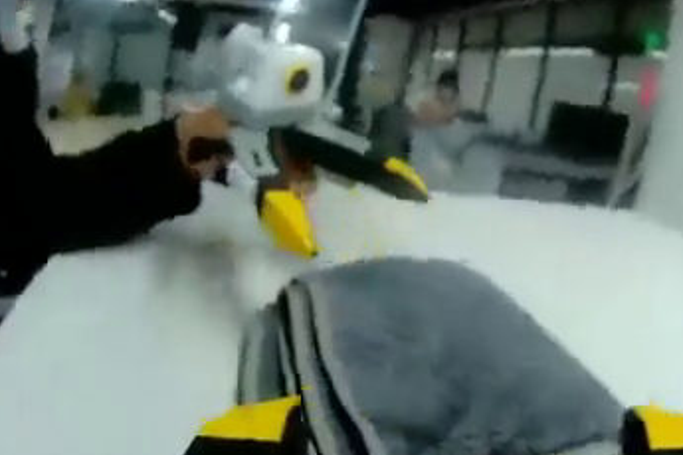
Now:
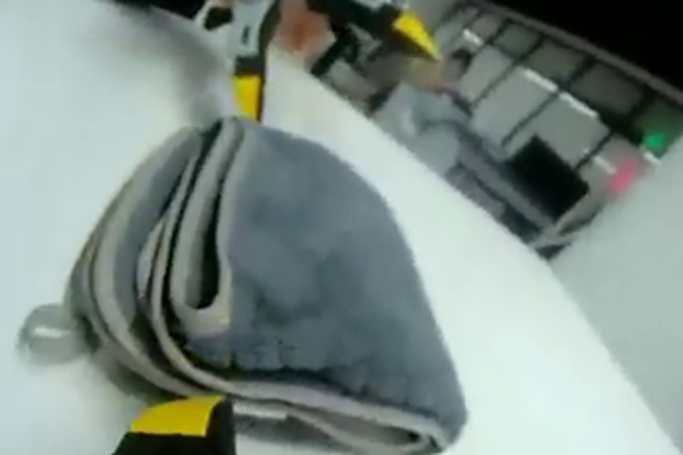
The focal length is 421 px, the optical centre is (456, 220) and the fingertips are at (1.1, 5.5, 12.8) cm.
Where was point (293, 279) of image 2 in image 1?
[426, 395]
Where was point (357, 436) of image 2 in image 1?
out of view
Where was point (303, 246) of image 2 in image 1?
[417, 359]
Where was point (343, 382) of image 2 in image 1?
out of view
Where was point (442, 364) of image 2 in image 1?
[589, 385]
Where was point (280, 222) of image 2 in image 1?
[386, 351]
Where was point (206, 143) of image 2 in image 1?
[284, 316]
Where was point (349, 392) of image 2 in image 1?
out of view
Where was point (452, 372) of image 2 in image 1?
[601, 388]
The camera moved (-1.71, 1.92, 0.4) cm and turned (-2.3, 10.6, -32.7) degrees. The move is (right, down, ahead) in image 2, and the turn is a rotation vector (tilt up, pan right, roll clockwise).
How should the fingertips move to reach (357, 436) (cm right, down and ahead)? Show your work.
Same point in image 1: out of view, so can't triangulate
Depth ≈ 16.5 cm
Right of the camera ≈ -4.4 cm
Down from the camera ≈ 9.6 cm
From the fingertips = (right, down, depth) - fingertips = (-4.4, 9.6, 16.5) - (1.1, 5.5, 12.8) = (-5.5, 4.1, 3.7) cm
Between the fingers? no
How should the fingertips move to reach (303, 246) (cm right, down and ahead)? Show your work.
Same point in image 1: (417, 359)
Lens distortion: too large to triangulate
Depth ≈ 18.4 cm
Right of the camera ≈ -7.0 cm
Down from the camera ≈ 1.2 cm
From the fingertips = (right, down, depth) - fingertips = (-7.0, 1.2, 18.4) - (1.1, 5.5, 12.8) = (-8.1, -4.3, 5.6) cm
Between the fingers? no
